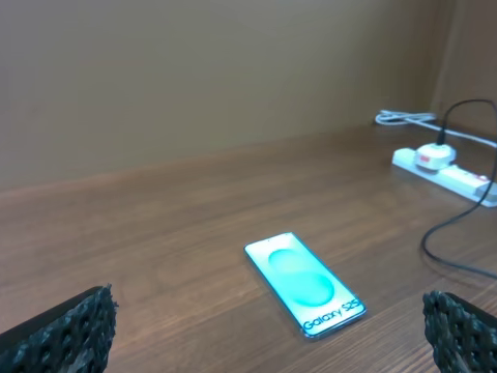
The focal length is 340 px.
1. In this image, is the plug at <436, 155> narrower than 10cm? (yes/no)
yes
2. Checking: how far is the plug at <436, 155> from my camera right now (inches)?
23.1
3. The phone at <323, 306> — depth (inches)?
12.9
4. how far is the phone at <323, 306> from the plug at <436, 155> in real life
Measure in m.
0.388
